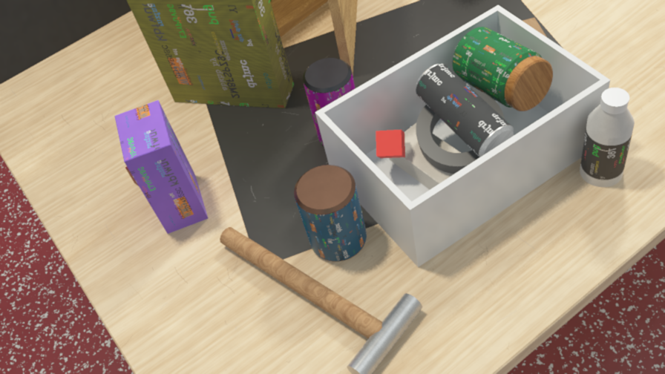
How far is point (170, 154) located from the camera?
889mm

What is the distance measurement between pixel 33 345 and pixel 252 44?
117.4 cm

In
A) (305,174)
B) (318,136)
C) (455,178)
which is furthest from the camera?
(318,136)

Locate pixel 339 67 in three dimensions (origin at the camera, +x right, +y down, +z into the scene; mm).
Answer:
(9, -159, 962)

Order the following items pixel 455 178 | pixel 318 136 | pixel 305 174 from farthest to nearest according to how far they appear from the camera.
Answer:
pixel 318 136
pixel 305 174
pixel 455 178

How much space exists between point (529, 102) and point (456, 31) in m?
0.142

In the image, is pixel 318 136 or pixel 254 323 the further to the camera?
pixel 318 136

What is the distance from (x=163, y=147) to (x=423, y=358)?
39.5 cm

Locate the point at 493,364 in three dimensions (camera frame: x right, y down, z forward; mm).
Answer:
(177, 196, 801)

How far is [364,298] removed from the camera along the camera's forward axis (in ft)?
2.886

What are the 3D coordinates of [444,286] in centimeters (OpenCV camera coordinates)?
(13.5, 12.0, 87.1)

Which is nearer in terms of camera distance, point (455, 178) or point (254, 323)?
point (455, 178)

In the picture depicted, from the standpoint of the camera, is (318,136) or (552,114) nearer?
(552,114)

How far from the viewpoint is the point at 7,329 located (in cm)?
184.6

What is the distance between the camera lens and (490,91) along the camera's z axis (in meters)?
0.919

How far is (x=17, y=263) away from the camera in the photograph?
1.978 meters

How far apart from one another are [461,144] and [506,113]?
84 millimetres

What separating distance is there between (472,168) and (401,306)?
17.8cm

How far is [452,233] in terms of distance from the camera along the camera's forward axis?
0.889 m

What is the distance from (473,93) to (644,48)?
343 millimetres

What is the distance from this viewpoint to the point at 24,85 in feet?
4.093

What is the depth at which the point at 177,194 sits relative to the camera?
0.943m

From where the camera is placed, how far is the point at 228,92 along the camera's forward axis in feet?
3.629
